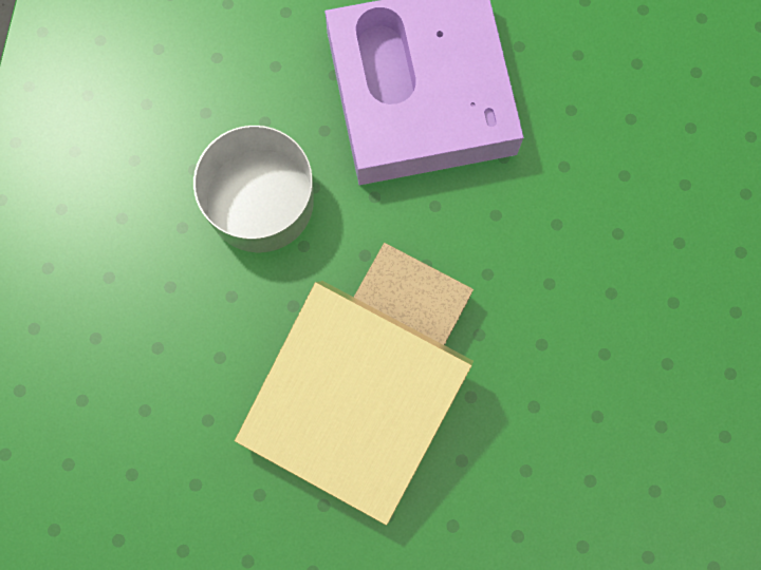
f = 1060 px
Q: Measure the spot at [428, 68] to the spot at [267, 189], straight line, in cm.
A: 18.8
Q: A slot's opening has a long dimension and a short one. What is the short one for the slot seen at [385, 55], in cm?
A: 4.5
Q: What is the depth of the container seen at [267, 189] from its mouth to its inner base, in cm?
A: 5.7
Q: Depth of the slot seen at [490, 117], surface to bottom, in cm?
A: 0.6
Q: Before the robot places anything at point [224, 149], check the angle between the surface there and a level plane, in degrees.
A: 88
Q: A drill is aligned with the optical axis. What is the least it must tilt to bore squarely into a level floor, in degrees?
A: 12
